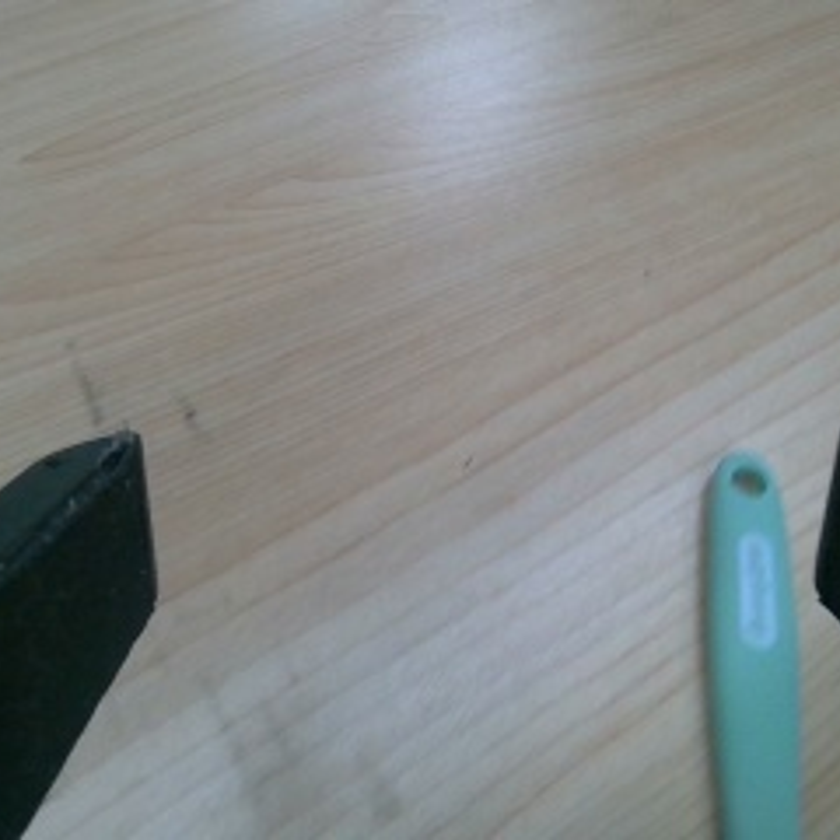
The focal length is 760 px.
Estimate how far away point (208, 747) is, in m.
0.151
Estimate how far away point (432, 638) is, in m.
0.162
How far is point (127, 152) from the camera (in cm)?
24.5
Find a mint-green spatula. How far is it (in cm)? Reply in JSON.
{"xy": [754, 666], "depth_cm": 15.4}
